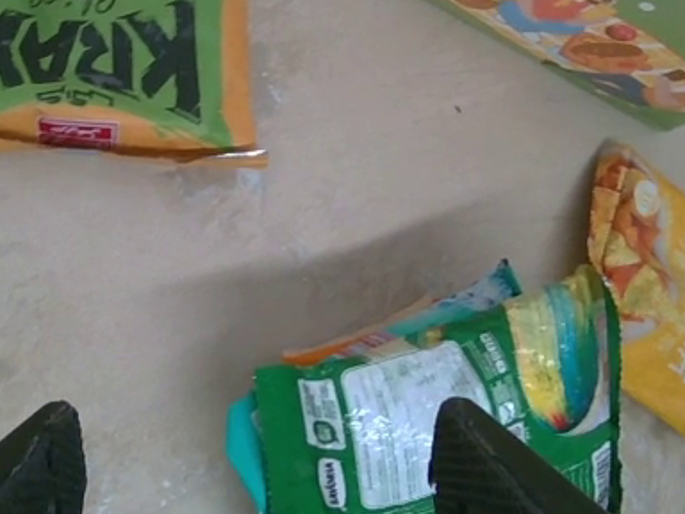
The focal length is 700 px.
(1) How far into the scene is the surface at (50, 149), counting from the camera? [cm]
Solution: about 26.4 cm
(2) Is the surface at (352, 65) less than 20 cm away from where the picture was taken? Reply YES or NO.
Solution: NO
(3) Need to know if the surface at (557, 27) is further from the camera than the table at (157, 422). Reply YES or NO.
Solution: YES
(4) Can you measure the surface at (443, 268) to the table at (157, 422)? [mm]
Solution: about 164 mm
